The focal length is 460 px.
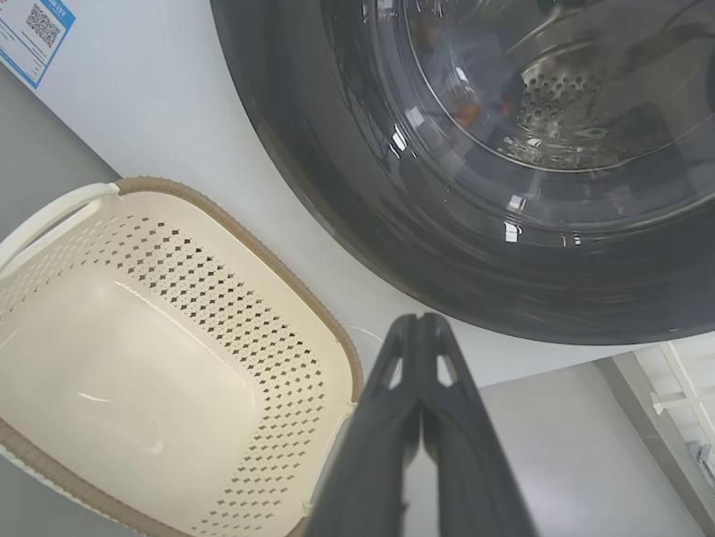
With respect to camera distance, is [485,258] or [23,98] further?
[23,98]

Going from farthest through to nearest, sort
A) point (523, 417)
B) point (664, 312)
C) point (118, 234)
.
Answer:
1. point (523, 417)
2. point (118, 234)
3. point (664, 312)

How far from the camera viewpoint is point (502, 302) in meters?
0.372

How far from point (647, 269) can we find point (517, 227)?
0.104m

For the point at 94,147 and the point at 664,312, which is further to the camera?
the point at 94,147

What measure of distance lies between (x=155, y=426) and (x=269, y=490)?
0.124 metres

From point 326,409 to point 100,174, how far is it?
331 mm

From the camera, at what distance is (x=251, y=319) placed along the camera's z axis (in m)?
0.496

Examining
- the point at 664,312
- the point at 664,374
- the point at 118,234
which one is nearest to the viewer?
the point at 664,312

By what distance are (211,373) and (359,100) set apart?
34.0cm

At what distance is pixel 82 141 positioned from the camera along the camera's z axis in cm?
49.8

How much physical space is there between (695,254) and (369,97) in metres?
0.263

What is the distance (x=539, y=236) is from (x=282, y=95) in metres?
0.222

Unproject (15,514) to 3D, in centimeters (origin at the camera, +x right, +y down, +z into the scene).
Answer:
(-24.8, 17.9, 36.9)

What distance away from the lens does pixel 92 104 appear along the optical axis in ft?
1.434

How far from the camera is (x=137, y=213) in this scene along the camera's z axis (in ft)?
1.349

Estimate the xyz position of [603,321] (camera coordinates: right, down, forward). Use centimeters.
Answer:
(19.9, 4.4, 34.5)

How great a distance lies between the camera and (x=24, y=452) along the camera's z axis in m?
0.308

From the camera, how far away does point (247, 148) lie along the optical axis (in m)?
0.408

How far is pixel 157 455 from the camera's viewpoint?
45.4 centimetres

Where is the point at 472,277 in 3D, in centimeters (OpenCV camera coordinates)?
(9.5, 0.8, 37.0)

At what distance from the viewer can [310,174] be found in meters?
0.357

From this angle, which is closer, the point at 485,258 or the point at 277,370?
the point at 485,258
